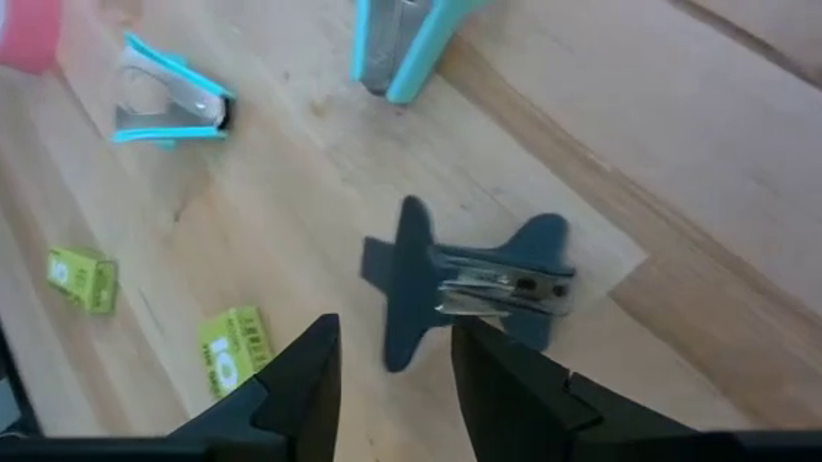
(1) If this photo were rotated 90 degrees clockwise, would the light blue staple remover at column 404, row 28 be below or above the red tape roll at column 18, row 29?
Solution: below
(2) Looking at a transparency of this image from the side where it reads correctly, is the red tape roll at column 18, row 29 to the right or left?
Solution: left
